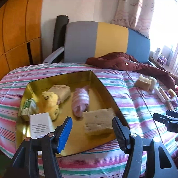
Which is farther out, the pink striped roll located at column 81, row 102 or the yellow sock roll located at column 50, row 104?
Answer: pink striped roll
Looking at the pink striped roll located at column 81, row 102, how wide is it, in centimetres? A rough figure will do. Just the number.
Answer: 5
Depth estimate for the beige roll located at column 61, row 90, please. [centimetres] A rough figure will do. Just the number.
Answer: 26
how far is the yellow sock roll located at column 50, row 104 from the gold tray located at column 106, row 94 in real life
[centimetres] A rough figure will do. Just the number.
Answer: 17
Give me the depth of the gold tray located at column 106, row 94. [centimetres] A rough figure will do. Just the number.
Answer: 26
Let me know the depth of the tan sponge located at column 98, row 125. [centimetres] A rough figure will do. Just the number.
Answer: 18
